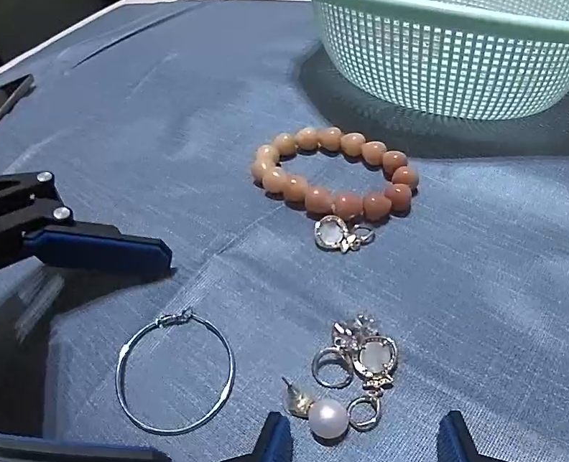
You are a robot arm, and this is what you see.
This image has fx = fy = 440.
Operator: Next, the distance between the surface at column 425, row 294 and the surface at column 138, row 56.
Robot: 36.1 centimeters.
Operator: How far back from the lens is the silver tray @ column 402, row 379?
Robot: I'd need a view that shows the silver tray, and this one doesn't.
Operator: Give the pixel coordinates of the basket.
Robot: column 452, row 59
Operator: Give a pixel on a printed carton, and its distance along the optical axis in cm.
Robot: I don't see any printed carton in this image.
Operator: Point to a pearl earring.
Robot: column 327, row 419
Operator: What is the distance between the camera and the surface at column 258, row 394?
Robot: 13.1 centimeters.
